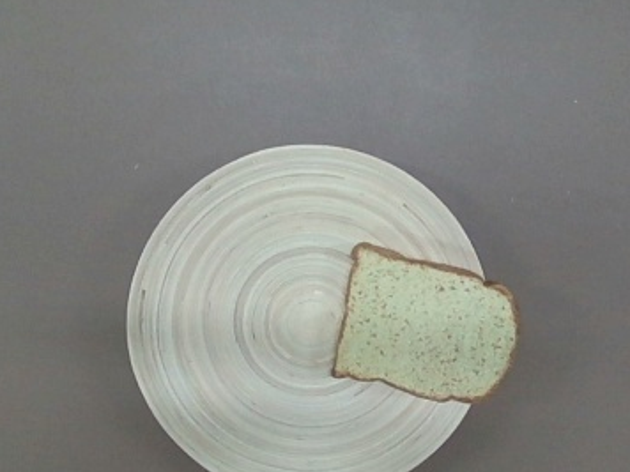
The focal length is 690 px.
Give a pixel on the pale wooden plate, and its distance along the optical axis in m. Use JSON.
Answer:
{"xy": [253, 331], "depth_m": 0.588}

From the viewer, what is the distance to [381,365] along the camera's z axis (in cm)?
56.1

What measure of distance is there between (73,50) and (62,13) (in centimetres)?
3.1

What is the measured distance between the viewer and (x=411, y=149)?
58.4 centimetres

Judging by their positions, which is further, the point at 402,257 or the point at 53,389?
the point at 53,389

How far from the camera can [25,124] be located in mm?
590

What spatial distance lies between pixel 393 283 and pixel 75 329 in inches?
11.19

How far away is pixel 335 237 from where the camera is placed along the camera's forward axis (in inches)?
22.64

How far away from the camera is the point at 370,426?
579mm

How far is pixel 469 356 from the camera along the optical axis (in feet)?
1.768

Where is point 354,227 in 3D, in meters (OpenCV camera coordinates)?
(0.033, -0.007, 0.571)

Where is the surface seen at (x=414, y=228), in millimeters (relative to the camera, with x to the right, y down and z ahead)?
(82, -5, 560)

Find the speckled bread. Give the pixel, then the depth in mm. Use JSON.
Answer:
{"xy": [429, 349], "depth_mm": 548}

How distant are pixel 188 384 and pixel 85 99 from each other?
0.255 metres

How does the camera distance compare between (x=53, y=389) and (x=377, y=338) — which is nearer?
(x=377, y=338)

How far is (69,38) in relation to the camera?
1.911ft

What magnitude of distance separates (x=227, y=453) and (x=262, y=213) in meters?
0.208

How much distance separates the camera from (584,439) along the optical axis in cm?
59.9
